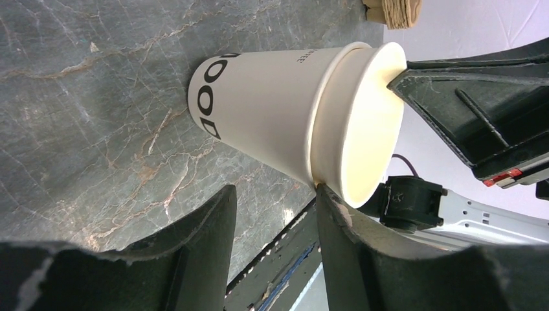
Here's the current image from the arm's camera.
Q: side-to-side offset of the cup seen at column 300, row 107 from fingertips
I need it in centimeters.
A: right by 1.2
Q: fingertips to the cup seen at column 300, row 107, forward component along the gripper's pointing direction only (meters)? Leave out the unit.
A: 0.020
